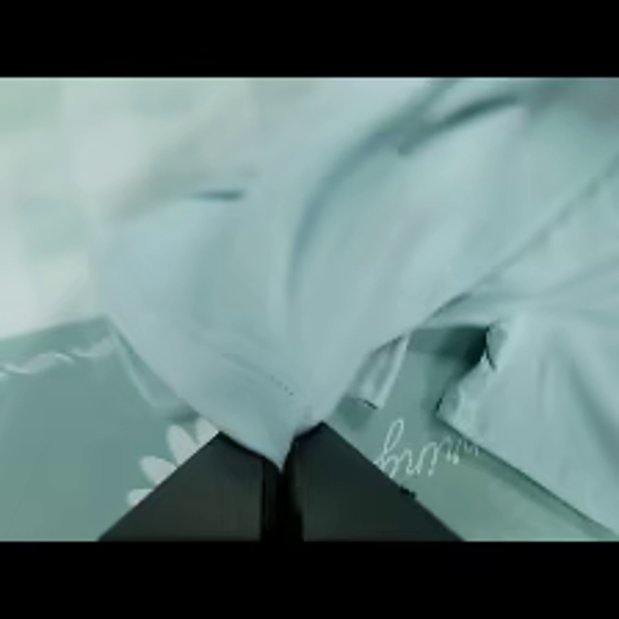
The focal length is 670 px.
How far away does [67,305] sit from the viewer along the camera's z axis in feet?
1.24

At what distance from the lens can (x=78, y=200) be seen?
0.39m

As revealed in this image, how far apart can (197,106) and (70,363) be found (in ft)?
0.59

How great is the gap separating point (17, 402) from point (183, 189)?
15.8 cm

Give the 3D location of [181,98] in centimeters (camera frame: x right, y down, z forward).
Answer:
(-6.8, -14.1, 42.0)

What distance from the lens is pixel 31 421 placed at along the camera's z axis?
0.36 m

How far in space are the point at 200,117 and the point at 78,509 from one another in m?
0.25

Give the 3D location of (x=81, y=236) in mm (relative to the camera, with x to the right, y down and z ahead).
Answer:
(-121, -49, 387)

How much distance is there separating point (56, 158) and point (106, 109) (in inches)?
1.76

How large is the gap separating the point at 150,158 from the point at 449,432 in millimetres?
258

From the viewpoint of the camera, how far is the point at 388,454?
420mm

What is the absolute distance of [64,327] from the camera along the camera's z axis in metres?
0.38

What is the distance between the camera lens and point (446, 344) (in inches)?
17.47

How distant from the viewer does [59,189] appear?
1.273ft

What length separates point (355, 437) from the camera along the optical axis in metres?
0.42

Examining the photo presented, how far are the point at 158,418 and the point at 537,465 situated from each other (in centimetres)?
25.3

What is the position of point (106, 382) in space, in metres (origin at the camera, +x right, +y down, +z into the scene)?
(-0.103, 0.035, 0.376)

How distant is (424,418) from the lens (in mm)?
432
